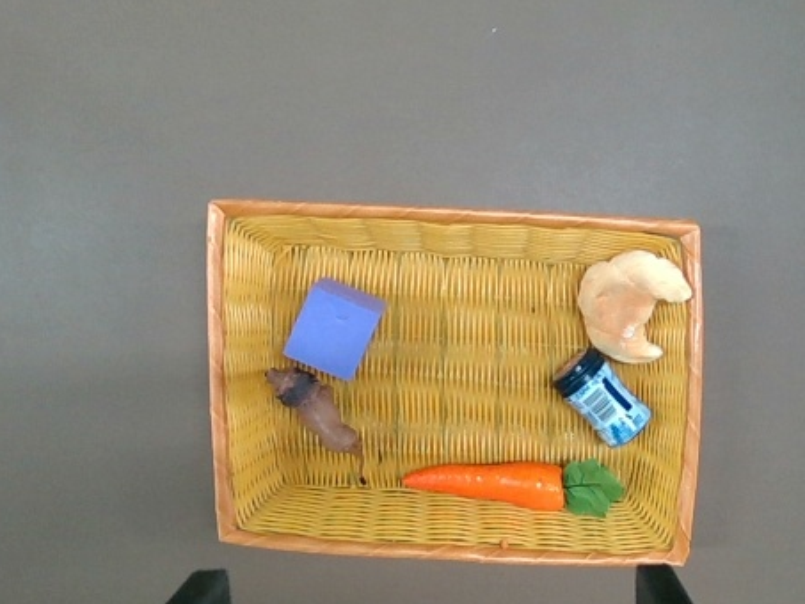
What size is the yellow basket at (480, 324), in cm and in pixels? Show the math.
Real size ≈ 38.8 cm
Opposite edges: (210, 374), (698, 395)
Apparent size = sqrt((698 - 210)^2 + (395 - 374)^2) = 488 px
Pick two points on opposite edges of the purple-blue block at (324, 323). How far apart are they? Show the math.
Real size ≈ 5.7 cm
Opposite edges: (301, 313), (368, 343)
Apparent size = sqrt((368 - 301)^2 + (343 - 313)^2) = 73 px
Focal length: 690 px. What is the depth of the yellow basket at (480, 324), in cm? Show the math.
Depth = focal length * real size / apparent size = 690 * 38.8 / 488 = 54.9 cm
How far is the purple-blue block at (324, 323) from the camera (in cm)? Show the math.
Depth = focal length * real size / apparent size = 690 * 5.7 / 73 = 53.9 cm
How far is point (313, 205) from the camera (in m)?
0.534
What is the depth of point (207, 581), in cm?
14.0
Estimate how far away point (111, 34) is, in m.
0.588
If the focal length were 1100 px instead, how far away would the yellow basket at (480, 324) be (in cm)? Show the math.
Depth = focal length * real size / apparent size = 1100 * 38.8 / 488 = 87.5 cm
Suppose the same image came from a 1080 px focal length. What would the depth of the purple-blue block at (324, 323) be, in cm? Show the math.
Depth = focal length * real size / apparent size = 1080 * 5.7 / 73 = 84.3 cm
